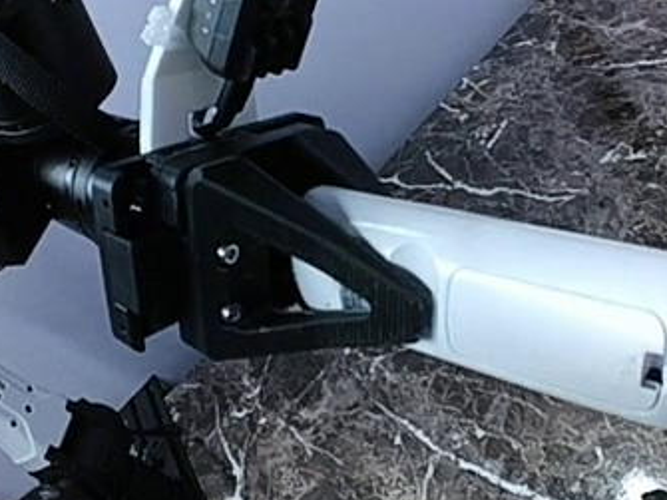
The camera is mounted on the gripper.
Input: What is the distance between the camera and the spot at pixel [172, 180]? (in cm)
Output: The camera is 20 cm from the spot at pixel [172, 180].
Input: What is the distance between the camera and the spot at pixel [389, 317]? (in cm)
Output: The camera is 19 cm from the spot at pixel [389, 317].
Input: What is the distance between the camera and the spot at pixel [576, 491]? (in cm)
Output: The camera is 39 cm from the spot at pixel [576, 491].
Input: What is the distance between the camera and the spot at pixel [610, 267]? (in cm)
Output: The camera is 15 cm from the spot at pixel [610, 267].
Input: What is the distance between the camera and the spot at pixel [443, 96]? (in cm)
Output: The camera is 85 cm from the spot at pixel [443, 96].
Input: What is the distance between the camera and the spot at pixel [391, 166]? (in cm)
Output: The camera is 77 cm from the spot at pixel [391, 166].
